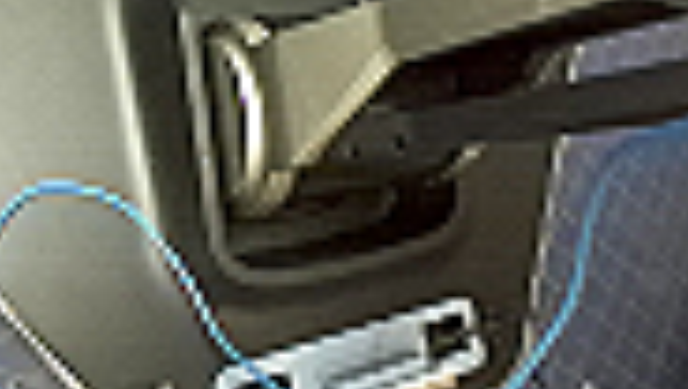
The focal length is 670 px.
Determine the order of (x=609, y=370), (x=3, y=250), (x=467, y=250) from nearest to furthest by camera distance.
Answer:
1. (x=3, y=250)
2. (x=467, y=250)
3. (x=609, y=370)

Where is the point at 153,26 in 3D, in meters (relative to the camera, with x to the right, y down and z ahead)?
(-0.120, -0.106, 0.406)

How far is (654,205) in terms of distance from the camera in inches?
48.85

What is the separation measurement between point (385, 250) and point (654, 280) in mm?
912

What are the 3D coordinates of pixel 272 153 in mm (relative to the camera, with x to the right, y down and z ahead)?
(-40, -23, 370)

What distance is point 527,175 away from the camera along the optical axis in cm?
58.7

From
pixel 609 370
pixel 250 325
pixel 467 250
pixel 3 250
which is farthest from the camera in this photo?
pixel 609 370

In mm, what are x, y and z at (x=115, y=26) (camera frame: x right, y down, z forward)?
(-146, -108, 409)

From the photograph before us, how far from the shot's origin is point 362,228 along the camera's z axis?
53.7 centimetres

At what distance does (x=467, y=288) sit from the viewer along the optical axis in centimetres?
53.6

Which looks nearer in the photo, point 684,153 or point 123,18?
point 123,18

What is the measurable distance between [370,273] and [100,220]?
0.639ft

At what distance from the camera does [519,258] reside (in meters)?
0.570

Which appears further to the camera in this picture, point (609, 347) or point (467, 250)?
point (609, 347)

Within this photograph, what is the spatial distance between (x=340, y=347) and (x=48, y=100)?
251 millimetres

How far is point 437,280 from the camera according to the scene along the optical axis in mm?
521

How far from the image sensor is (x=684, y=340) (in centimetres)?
126.8

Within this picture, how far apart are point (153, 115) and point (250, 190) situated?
0.275 ft

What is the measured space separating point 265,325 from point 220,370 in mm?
41

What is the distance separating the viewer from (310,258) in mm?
463

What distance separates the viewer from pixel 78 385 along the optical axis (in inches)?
14.58

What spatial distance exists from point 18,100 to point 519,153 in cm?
39.8

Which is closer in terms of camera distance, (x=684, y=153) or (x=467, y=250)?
(x=467, y=250)
